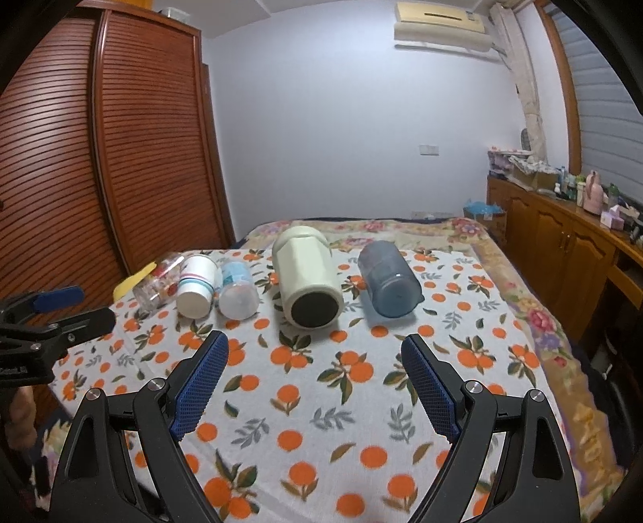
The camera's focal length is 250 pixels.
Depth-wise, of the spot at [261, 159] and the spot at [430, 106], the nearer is the spot at [430, 106].
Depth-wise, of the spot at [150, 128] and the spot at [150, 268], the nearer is the spot at [150, 268].
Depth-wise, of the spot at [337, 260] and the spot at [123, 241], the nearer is the spot at [337, 260].
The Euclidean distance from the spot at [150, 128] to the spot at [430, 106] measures 82 in.
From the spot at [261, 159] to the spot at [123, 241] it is 68 in.
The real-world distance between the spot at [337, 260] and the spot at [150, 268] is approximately 23 in.
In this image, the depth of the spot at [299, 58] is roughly 64 in.
